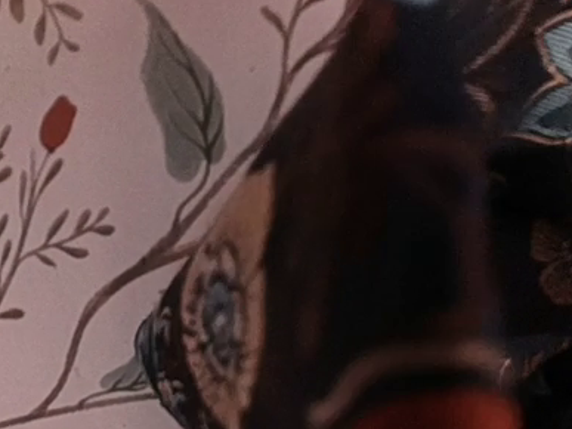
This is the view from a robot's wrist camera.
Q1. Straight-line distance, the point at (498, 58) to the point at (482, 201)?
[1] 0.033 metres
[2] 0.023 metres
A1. [2] 0.023 metres

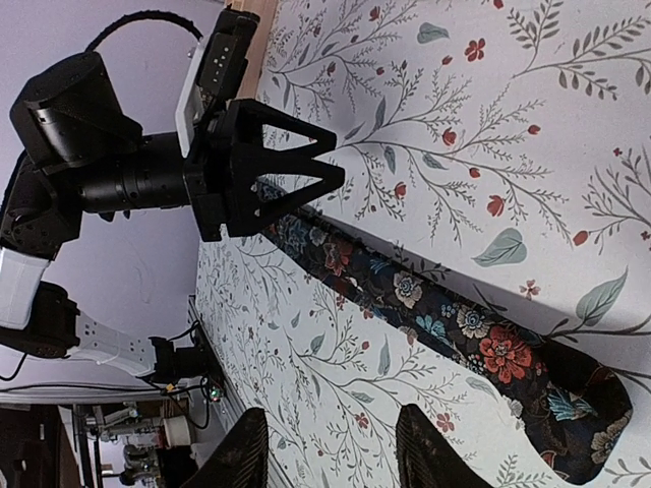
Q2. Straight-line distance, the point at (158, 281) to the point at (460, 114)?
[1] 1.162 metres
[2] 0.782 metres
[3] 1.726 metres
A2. [2] 0.782 metres

